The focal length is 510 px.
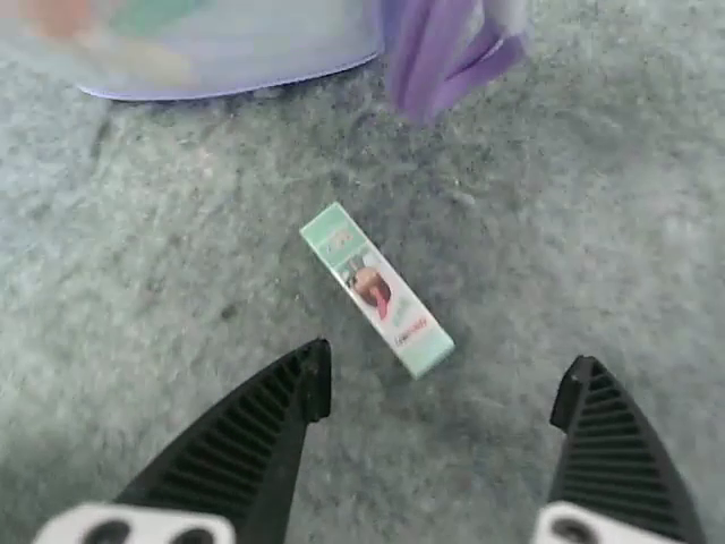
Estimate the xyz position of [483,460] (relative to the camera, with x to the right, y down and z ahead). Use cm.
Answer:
(3.5, 6.0, 16.4)

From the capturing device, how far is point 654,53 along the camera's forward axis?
0.20m

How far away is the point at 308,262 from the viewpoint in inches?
7.30

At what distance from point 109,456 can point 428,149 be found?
0.16 m

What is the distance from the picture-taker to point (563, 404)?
0.12 metres

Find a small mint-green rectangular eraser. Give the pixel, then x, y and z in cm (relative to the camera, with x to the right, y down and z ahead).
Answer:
(376,289), at (0.1, 0.6, 16.9)

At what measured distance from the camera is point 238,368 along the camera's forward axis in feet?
0.58

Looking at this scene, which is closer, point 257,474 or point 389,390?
point 257,474

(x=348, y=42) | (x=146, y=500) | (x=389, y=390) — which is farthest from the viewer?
(x=348, y=42)

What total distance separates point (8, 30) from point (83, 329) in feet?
0.47

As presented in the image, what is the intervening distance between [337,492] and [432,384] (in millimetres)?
46

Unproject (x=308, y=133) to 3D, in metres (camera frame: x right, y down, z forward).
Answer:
(-0.025, -0.054, 0.199)

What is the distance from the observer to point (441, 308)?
0.581ft

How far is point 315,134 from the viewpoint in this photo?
7.80 inches

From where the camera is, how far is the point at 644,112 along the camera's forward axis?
19.0 cm

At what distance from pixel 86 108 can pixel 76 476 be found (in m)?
0.14

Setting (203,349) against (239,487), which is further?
(203,349)

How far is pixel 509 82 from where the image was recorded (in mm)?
197
